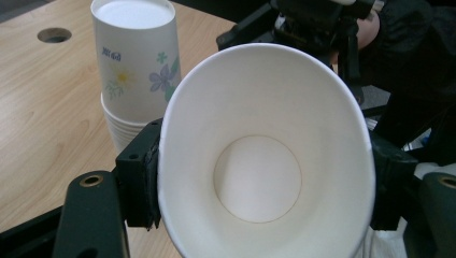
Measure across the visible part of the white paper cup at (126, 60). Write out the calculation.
True size ≈ 5.6 cm
Edges: (98, 63), (178, 55)
Apparent size = √((178 − 98)² + (63 − 55)²) = 80 px
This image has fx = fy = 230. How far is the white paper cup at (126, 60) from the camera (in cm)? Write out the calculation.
Distance = focal length × true size ÷ apparent size = 230 × 5.6 ÷ 80 = 16.1 cm
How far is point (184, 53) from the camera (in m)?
0.427
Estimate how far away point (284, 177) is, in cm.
11.6
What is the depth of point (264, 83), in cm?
8.8
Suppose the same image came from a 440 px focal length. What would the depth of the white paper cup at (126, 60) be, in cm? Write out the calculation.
Distance = focal length × true size ÷ apparent size = 440 × 5.6 ÷ 80 = 30.8 cm
